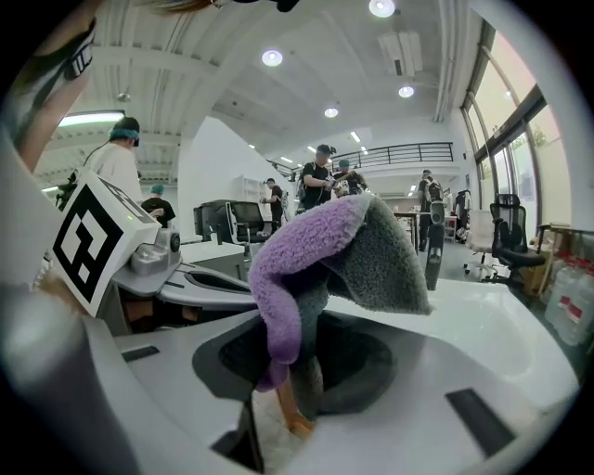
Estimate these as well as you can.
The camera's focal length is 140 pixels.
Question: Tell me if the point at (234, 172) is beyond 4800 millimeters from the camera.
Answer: no

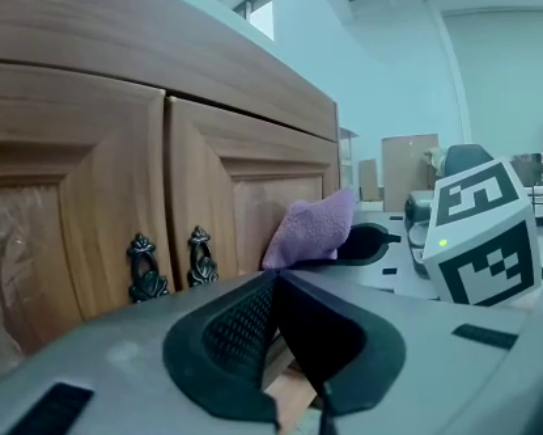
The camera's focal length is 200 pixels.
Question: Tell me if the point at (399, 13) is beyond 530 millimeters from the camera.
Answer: yes

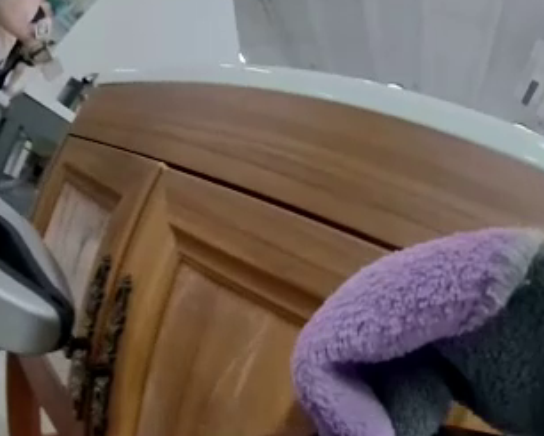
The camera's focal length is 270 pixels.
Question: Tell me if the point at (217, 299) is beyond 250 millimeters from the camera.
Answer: no

